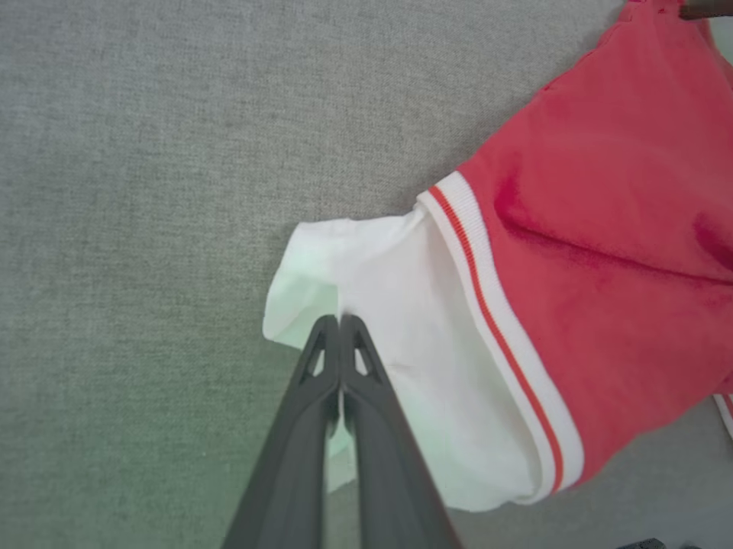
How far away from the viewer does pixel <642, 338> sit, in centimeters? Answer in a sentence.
The depth of pixel <642, 338> is 15.6 cm.
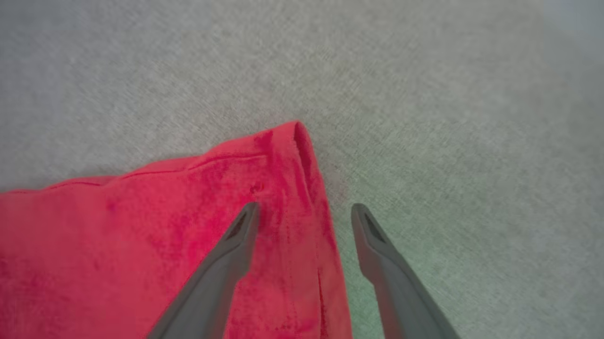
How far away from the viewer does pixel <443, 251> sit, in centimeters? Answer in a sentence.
The depth of pixel <443, 251> is 11.3 cm.
